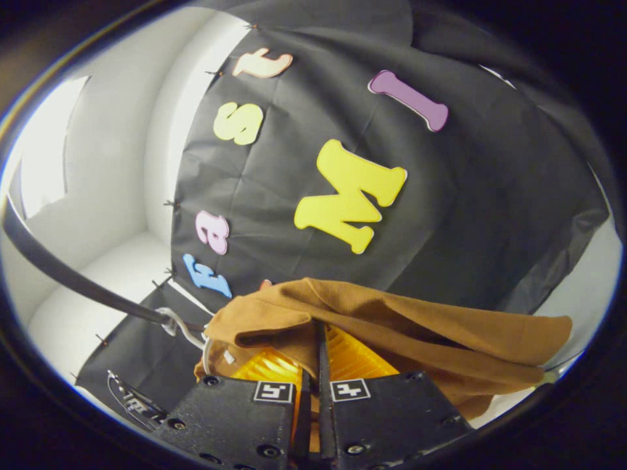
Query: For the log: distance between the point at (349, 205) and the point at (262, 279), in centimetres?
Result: 49.9 centimeters or so.
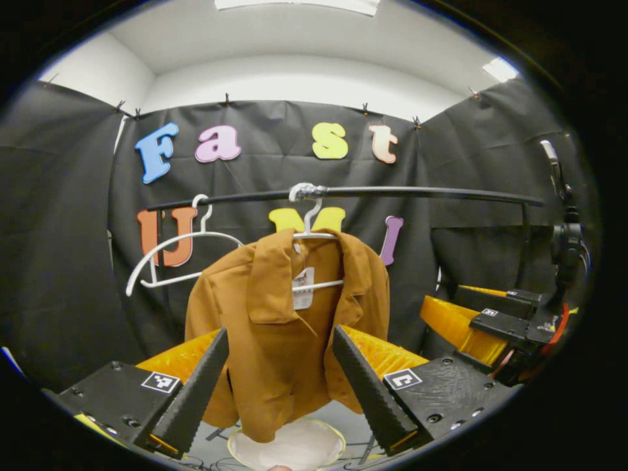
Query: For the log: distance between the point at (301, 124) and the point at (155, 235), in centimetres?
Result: 86.9 centimeters or so.
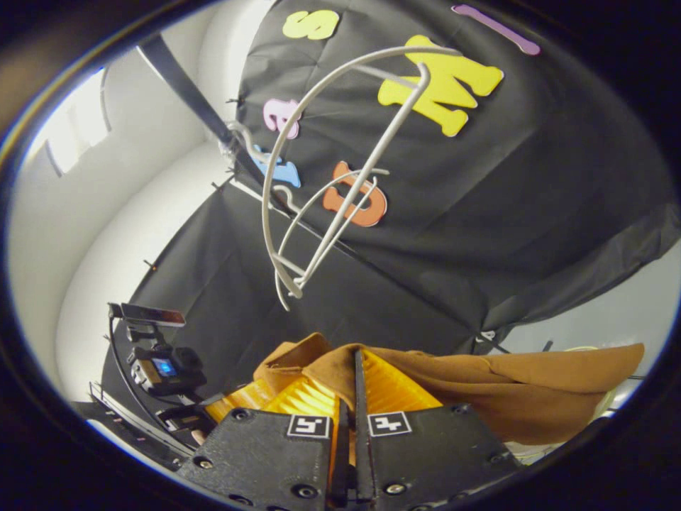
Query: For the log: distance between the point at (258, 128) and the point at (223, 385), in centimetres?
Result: 161.3 centimeters or so.
